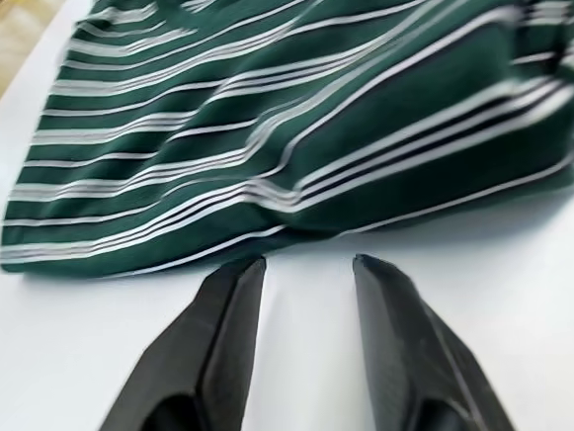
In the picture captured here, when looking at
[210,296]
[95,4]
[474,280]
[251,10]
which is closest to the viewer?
[210,296]

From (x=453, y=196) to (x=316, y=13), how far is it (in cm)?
10.3

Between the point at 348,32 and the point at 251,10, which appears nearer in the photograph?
the point at 348,32

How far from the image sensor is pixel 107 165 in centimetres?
18.5

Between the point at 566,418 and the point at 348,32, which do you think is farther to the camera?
the point at 348,32

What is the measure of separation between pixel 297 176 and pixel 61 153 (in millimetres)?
195

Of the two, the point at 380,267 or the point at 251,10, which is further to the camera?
the point at 251,10

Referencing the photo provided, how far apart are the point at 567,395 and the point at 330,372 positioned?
0.217 ft

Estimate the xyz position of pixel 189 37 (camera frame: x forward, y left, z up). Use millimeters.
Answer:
(219, 68, 123)

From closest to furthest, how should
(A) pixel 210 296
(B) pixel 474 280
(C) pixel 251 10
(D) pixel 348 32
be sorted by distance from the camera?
(A) pixel 210 296 < (B) pixel 474 280 < (D) pixel 348 32 < (C) pixel 251 10

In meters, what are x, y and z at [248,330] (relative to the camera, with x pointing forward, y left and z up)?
(0.078, 0.010, -0.030)

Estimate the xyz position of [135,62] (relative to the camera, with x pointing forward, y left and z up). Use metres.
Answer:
(0.237, 0.113, 0.114)

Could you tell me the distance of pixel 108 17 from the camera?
28.5 cm

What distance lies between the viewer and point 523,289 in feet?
0.281

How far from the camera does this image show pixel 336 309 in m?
0.107

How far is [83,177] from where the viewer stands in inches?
7.56

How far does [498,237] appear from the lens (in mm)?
92

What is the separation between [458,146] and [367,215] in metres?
0.034

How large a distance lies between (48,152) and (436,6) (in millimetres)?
248

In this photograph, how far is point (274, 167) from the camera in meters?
0.113

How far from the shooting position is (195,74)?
7.32 inches

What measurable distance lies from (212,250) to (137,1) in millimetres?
271

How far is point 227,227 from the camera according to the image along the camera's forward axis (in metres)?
0.124
